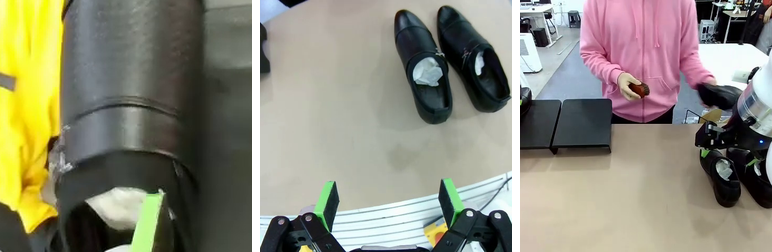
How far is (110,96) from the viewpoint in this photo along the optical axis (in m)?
0.188

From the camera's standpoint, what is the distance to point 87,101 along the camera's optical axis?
19.3cm

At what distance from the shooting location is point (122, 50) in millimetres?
193

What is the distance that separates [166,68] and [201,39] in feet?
0.113

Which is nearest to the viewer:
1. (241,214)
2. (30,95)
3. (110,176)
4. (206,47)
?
(110,176)

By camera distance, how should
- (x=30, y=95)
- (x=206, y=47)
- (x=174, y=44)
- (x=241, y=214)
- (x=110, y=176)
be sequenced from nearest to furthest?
(x=110, y=176) < (x=174, y=44) < (x=206, y=47) < (x=241, y=214) < (x=30, y=95)

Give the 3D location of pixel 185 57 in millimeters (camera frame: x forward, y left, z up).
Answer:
(200, -30, 34)

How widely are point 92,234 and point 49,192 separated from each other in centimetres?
66.8

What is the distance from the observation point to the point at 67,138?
7.77 inches

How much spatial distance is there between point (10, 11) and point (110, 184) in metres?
0.506

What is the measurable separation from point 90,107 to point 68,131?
1.8cm

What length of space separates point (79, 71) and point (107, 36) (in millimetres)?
23

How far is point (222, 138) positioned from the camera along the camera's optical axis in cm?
25.4

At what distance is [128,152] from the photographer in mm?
176

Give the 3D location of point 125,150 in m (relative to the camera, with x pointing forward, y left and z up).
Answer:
(0.176, 0.000, -0.011)

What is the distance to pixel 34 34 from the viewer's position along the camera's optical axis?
615 millimetres

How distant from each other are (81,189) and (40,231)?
0.724 metres

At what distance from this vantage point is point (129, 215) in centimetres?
22.2

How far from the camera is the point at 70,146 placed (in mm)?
193

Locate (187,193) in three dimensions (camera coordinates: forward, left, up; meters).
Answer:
(0.184, -0.028, -0.031)

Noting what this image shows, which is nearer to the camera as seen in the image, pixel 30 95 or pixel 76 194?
pixel 76 194

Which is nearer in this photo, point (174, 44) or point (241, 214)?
point (174, 44)
